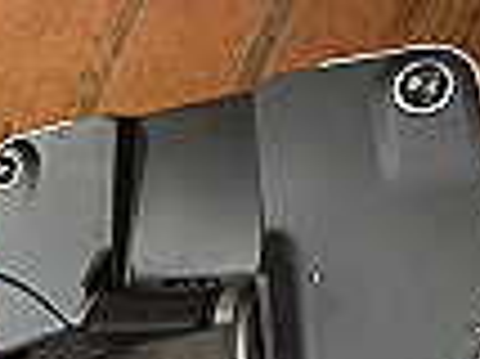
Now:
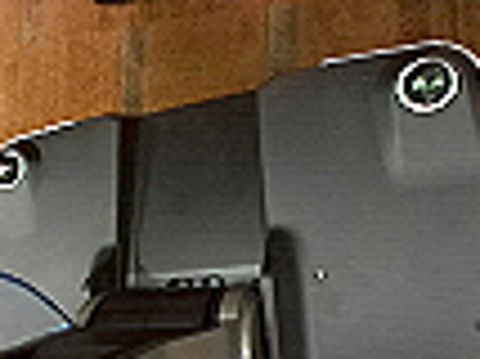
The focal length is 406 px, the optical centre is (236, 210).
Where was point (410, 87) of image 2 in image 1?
moved
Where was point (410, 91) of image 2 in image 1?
moved
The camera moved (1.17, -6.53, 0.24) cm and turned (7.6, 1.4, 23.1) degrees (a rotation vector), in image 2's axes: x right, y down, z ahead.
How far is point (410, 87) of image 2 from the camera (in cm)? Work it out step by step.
Same point in image 1: it moved, so can't triangulate
Estimated depth ~ 40.5 cm
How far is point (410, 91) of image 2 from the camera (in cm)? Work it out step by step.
Same point in image 1: it moved, so can't triangulate
Estimated depth ~ 40.5 cm
